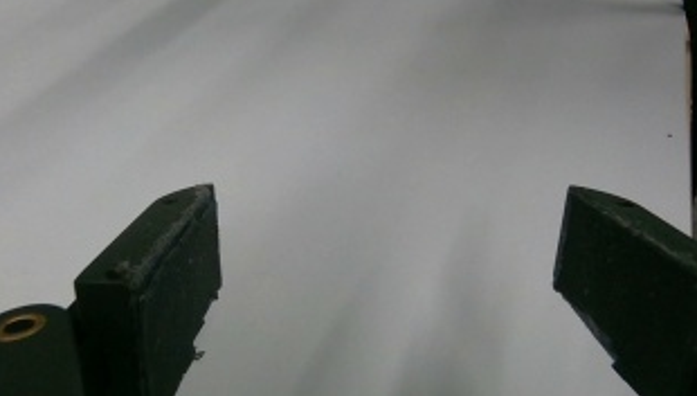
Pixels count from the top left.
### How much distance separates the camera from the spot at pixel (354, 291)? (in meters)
approx. 0.153 meters

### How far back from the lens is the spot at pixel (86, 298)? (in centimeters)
approx. 6.4 centimeters

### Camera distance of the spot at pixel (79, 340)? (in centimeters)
approx. 6.6 centimeters

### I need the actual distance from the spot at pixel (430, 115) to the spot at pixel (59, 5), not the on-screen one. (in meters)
approx. 0.210 meters

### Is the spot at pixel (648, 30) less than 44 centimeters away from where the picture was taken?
yep

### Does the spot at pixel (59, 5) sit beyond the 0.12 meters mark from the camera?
yep

